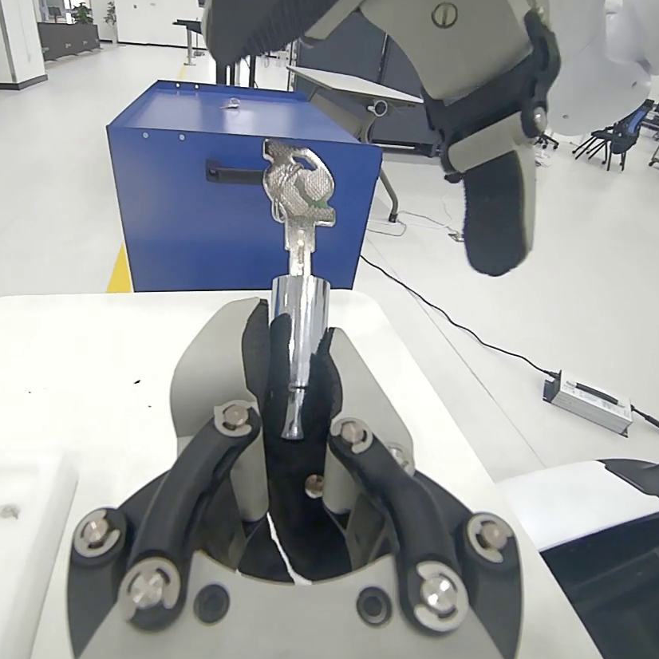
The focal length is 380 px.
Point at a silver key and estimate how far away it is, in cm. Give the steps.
Pixel: (297, 181)
Edge pixels: (272, 208), (330, 206)
Span in pixels = √((330 - 272)² + (208 - 206)²) = 58 px
True span ≈ 2.2 cm
Depth = focal length · true span / span in pixels = 380 · 2.2 / 58 = 14.4 cm
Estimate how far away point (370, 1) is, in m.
0.125
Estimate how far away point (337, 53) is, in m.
3.315
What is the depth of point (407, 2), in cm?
12.2
